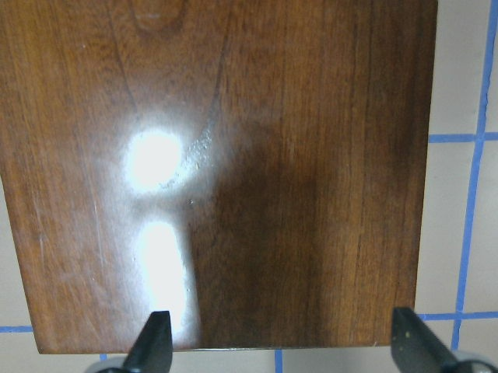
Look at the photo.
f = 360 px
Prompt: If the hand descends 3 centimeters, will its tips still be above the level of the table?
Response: Yep

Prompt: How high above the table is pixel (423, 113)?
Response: 0 centimeters

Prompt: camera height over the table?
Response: 21 centimeters

